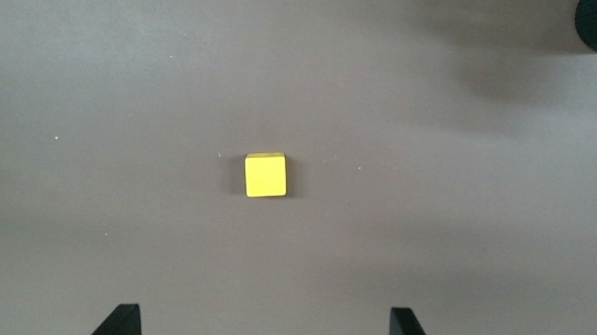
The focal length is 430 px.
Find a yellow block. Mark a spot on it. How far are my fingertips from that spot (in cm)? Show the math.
Where the fingertips would meet: at (269, 318), depth ≈ 16.4 cm
Yellow block: at (266, 181), depth ≈ 53.2 cm
Ahead = object depth − fingertip depth = 53.2 − 16.4 = 36.8 cm
Right of the fingertips ≈ -2.8 cm
Down from the fingertips ≈ -3.8 cm
Total distance = √(ahead² + right² + down²) = √(36.8² + (-2.8)² + (-3.8)²) = 37.1 cm
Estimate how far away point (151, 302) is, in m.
0.605
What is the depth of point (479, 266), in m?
0.605
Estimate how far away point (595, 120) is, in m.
0.577
